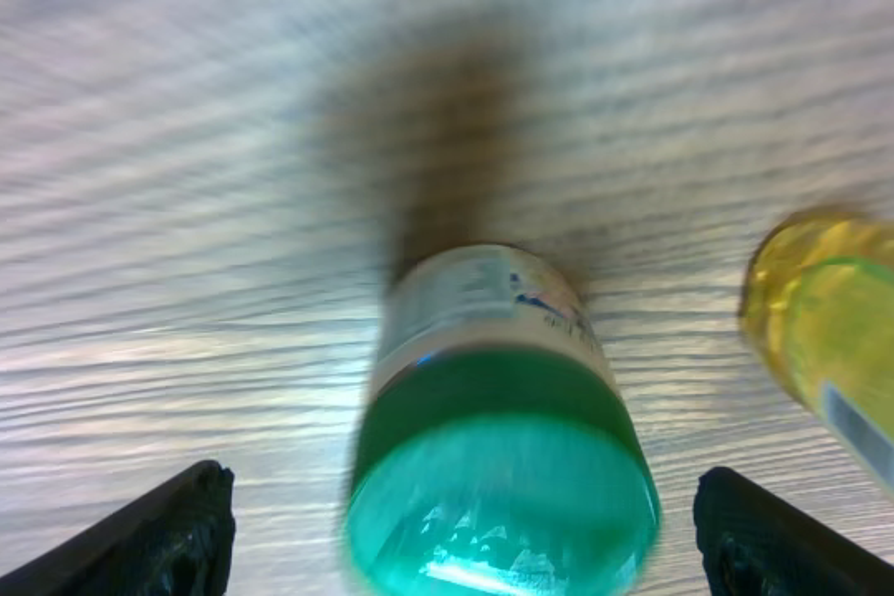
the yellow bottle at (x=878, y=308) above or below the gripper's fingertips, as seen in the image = above
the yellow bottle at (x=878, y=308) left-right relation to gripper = right
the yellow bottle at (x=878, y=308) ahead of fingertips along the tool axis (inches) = 1.8
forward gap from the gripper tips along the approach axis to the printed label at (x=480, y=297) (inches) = 1.9
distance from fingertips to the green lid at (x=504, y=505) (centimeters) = 0.8
